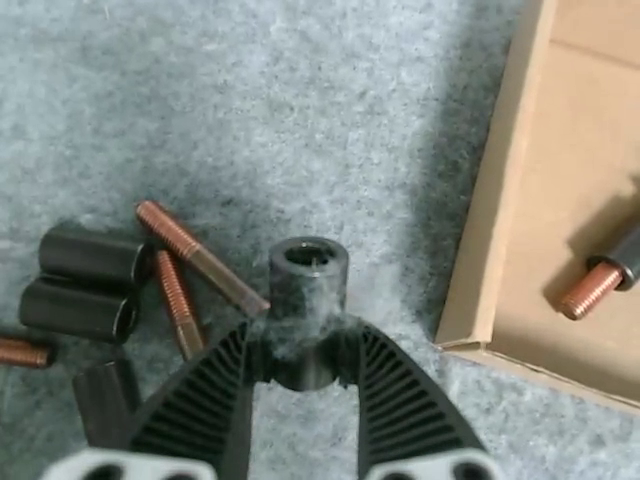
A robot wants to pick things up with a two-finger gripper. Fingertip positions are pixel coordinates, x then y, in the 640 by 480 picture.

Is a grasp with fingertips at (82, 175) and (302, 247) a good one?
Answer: No

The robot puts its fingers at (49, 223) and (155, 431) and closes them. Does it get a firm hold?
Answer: Yes

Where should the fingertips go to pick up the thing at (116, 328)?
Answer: [[32, 257], [258, 350]]

